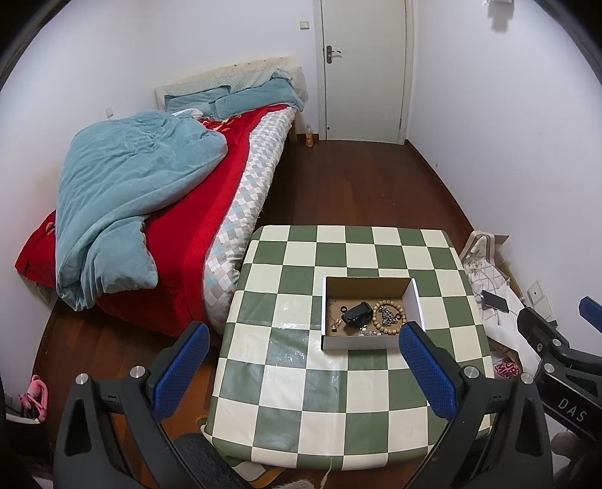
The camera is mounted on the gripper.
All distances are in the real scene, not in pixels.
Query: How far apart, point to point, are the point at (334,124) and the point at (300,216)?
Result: 1.30 meters
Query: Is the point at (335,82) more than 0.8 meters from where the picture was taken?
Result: yep
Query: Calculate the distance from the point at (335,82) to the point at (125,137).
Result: 1.79 meters
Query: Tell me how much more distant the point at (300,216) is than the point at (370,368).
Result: 0.95 meters
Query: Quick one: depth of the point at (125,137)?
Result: 0.69 meters
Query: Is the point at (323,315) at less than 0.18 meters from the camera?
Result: nope
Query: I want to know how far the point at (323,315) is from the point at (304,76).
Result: 2.13 meters
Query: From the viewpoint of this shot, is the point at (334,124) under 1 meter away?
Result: nope
